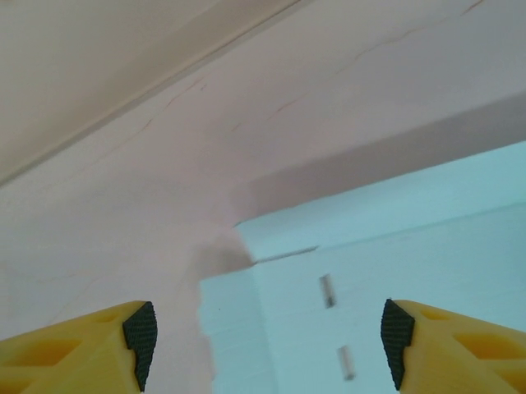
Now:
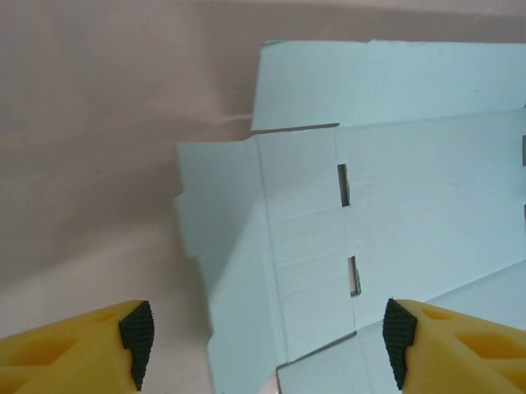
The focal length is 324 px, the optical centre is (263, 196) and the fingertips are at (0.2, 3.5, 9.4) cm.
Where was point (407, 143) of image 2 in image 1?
[393, 252]
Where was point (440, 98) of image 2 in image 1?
[414, 211]
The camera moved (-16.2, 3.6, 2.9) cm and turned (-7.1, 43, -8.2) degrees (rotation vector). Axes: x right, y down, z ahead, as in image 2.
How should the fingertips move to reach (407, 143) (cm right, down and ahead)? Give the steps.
In image 1: (393, 252)
Lens distortion: small
With the camera's turn undone = (393, 252) rotated by (7.1, -43, 8.2) degrees = (132, 209)
Shift in x = 132 - 407 = -275 px
Pixels from centre = 132 - 263 = -131 px
Depth = (focal length * move right - pixels from centre * move ahead) / shift = (324 * (-16.2) - (-131) * 2.9) / (-275) = (-5248.8 - (-379.9)) / (-275) = -4868.9 / (-275) = 17.7 cm
Right of the camera = (x - centre x) * depth / focal length = (407 - 263) * 17.7 / 324 = 7.9 cm
Down from the camera = (y - centre y) * depth / focal length = (143 - 196) * 17.7 / 324 = -2.9 cm
From the fingertips = (right, down, depth) - fingertips = (7.9, -2.9, 17.7) - (0.2, 3.5, 9.4) = (7.7, -6.4, 8.3) cm
Between the fingers? no
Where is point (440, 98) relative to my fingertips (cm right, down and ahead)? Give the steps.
In image 1: (414, 211)
Lens distortion: small
With the camera's turn undone = (414, 211) rotated by (7.1, -43, 8.2) degrees = (158, 172)
Shift in x = 158 - 440 = -282 px
Pixels from centre = 158 - 263 = -105 px
Depth = (focal length * move right - pixels from centre * move ahead) / shift = (324 * (-16.2) - (-105) * 2.9) / (-282) = (-5248.8 - (-304.5)) / (-282) = -4944.3 / (-282) = 17.5 cm
Right of the camera = (x - centre x) * depth / focal length = (440 - 263) * 17.5 / 324 = 9.6 cm
Down from the camera = (y - centre y) * depth / focal length = (98 - 196) * 17.5 / 324 = -5.3 cm
From the fingertips = (right, down, depth) - fingertips = (9.6, -5.3, 17.5) - (0.2, 3.5, 9.4) = (9.4, -8.8, 8.1) cm
Between the fingers? no
